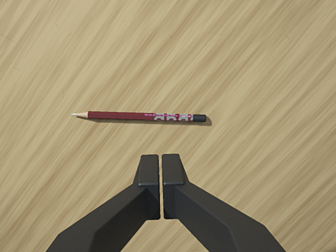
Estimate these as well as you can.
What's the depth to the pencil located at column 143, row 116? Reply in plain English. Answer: The camera sees the pencil located at column 143, row 116 at a depth of 27.2 cm.
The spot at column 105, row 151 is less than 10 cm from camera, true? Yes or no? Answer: no
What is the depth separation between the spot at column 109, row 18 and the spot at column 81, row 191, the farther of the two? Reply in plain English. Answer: Relative to the camera, the spot at column 81, row 191 is deeper than the spot at column 109, row 18 by 4.2 cm.
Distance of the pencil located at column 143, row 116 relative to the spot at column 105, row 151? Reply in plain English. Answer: The actual distance between the spot at column 105, row 151 and the pencil located at column 143, row 116 is close to 5.6 cm.
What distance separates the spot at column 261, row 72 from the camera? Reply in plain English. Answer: The distance between the lens and the spot at column 261, row 72 is 26.8 cm.
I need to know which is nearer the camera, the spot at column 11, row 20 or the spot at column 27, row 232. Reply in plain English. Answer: Of the spot at column 11, row 20 and the spot at column 27, row 232, the one in front from the camera's view is the spot at column 11, row 20.
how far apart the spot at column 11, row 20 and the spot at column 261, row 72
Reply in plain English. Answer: The 3D distance between the spot at column 11, row 20 and the spot at column 261, row 72 comes to 23.9 cm.
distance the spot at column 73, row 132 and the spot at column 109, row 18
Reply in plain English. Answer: Between the spot at column 73, row 132 and the spot at column 109, row 18, the distance is 11.7 cm.
